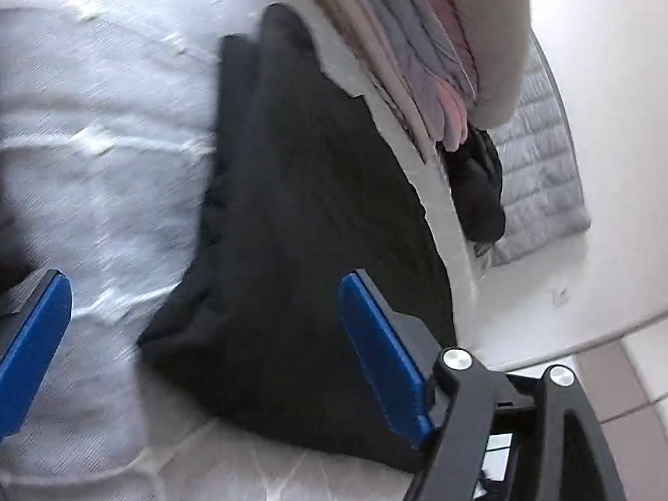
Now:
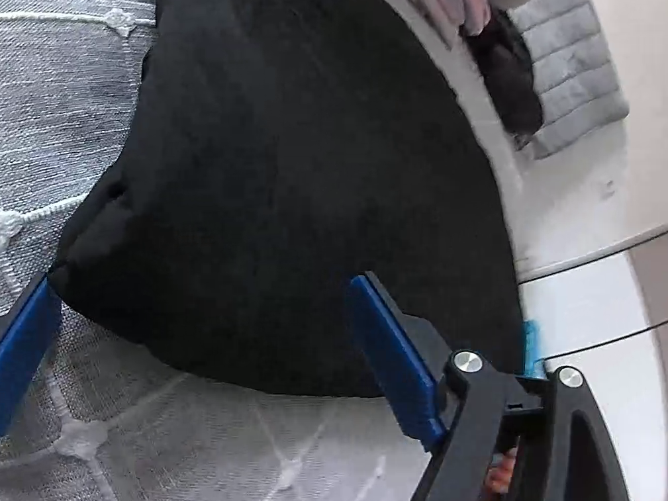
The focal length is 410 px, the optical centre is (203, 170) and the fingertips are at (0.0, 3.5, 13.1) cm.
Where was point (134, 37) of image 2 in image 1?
[202, 164]
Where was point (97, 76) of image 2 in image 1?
[178, 196]
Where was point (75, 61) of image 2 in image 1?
[165, 184]
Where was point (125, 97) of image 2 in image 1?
[194, 213]
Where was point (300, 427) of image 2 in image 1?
[282, 466]
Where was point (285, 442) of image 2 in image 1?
[272, 476]
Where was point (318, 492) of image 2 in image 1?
out of view
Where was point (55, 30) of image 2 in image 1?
[154, 157]
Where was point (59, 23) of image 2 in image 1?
[157, 152]
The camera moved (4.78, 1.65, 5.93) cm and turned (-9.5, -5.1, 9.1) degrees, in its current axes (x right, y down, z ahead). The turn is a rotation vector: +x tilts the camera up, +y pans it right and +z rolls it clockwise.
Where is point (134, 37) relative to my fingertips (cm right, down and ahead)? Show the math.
Same point in image 1: (202, 164)
Lens distortion: small
Corrected for the turn = (202, 164) rotated by (9.5, 5.1, -9.1) degrees = (232, 93)
Shift in x = 232 − 134 = 98 px
Pixels from centre = 232 − 203 = 29 px
Depth = (focal length × move right − pixels from centre × move ahead) ÷ shift = (410 × 4.78 − 29 × 5.93) ÷ 98 = (1959.8 − 171.97) ÷ 98 = 1787.83 ÷ 98 = 18.2 cm
Right of the camera ≈ -3.2 cm
Down from the camera ≈ -6.2 cm
From the fingertips = (right, down, depth) − fingertips = (-3.2, -6.2, 18.2) − (0.0, 3.5, 13.1) = (-3.2, -9.7, 5.1) cm
If I closed now, would that point be between the fingertips? no
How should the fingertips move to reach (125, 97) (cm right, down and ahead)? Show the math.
Same point in image 1: (194, 213)
Lens distortion: small
Corrected for the turn = (194, 213) rotated by (9.5, 5.1, -9.1) degrees = (232, 143)
Shift in x = 232 − 125 = 107 px
Pixels from centre = 232 − 203 = 29 px
Depth = (focal length × move right − pixels from centre × move ahead) ÷ shift = (410 × 4.78 − 29 × 5.93) ÷ 107 = (1959.8 − 171.97) ÷ 107 = 1787.83 ÷ 107 = 16.7 cm
Right of the camera = (x − centre x) × depth ÷ focal length = (125 − 203) × 16.7 ÷ 410 = -3.2 cm
Down from the camera = (y − centre y) × depth ÷ focal length = (97 − 170) × 16.7 ÷ 410 = -3.0 cm
From the fingertips = (right, down, depth) − fingertips = (-3.2, -3.0, 16.7) − (0.0, 3.5, 13.1) = (-3.2, -6.5, 3.6) cm
If I closed now, would that point be between the fingertips? no
